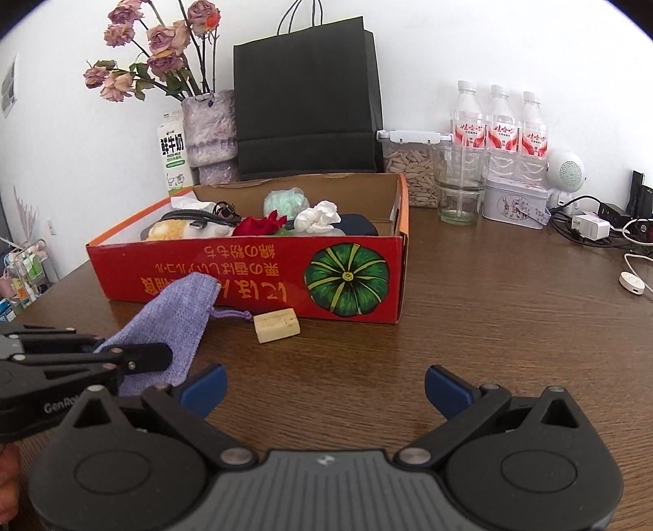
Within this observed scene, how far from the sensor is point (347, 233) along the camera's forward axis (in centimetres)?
31.4

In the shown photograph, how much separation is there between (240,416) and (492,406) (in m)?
0.139

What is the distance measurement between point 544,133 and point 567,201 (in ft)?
0.436

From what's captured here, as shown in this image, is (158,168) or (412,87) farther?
(158,168)

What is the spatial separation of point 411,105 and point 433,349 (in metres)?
0.483

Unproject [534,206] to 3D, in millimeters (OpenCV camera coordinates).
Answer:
(314, -134, 368)

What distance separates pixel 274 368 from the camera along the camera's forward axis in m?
0.197

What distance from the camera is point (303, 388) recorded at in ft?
0.591

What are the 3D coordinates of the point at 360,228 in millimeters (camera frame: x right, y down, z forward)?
(36, -73, 325)

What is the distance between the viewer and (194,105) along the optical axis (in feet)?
1.506

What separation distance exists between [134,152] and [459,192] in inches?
34.44

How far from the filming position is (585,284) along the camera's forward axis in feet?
0.813

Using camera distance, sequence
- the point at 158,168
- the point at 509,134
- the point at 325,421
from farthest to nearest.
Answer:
the point at 158,168 → the point at 509,134 → the point at 325,421

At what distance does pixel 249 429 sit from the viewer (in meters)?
0.155

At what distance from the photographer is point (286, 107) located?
442mm

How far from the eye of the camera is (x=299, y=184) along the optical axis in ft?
1.325

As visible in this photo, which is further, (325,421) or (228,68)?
(228,68)

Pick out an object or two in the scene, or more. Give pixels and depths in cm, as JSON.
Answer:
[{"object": "box", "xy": [253, 273], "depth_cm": 22.3}, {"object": "black paper bag", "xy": [306, 101], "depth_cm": 42.6}]
